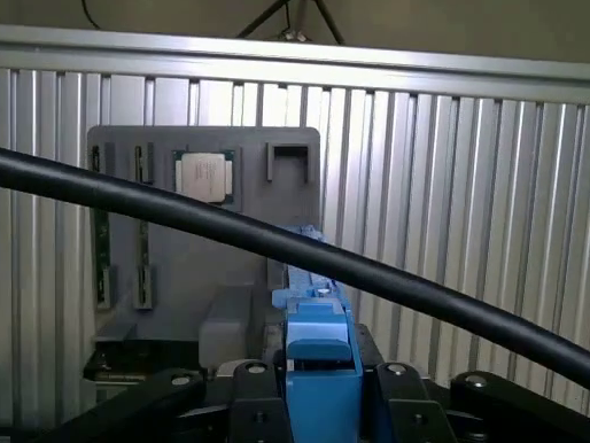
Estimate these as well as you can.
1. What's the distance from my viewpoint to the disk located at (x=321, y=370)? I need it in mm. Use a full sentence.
The depth of the disk located at (x=321, y=370) is 118 mm.
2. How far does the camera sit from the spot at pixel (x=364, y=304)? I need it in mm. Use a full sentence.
Measured from the camera, the spot at pixel (x=364, y=304) is 431 mm away.
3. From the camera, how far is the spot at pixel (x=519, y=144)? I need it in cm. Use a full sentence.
From the lens, the spot at pixel (x=519, y=144) is about 42.9 cm away.
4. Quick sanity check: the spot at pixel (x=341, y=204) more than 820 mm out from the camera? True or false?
False
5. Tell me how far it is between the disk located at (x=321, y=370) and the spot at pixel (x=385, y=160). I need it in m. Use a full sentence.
Taking depth into account, the disk located at (x=321, y=370) and the spot at pixel (x=385, y=160) are 0.327 m apart.
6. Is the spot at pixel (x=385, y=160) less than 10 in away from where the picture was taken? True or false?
False
